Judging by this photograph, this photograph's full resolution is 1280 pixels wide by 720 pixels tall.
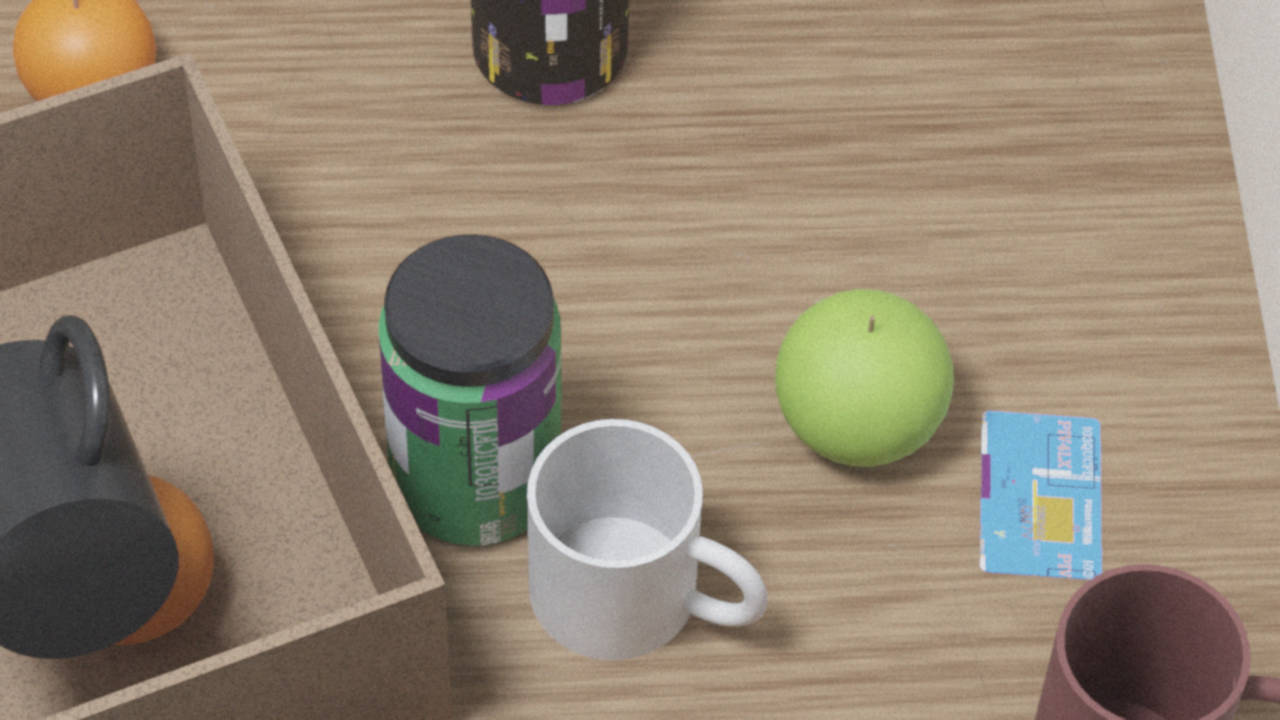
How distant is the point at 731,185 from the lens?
158.8 centimetres

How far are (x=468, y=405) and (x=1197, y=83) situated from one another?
0.460 meters

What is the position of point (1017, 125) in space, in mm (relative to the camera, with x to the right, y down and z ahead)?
(185, -115, 1613)

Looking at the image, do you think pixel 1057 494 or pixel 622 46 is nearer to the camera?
pixel 1057 494

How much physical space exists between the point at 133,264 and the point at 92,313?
3.3cm

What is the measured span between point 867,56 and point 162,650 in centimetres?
46.9

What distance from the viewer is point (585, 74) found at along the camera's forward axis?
1594mm

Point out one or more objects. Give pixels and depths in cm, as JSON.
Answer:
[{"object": "card", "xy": [1040, 495], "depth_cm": 149.1}]

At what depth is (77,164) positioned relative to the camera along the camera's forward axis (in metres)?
1.491

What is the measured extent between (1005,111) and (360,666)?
471 mm

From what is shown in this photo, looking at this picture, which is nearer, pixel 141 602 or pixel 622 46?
pixel 141 602

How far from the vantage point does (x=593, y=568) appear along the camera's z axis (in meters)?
1.377

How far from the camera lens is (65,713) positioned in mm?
1283

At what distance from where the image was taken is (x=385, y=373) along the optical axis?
4.575 ft

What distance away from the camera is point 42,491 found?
50.46 inches

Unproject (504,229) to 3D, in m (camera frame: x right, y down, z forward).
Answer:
(-0.065, -0.062, 1.570)

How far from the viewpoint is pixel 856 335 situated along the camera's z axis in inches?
57.08

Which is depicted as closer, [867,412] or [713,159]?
[867,412]
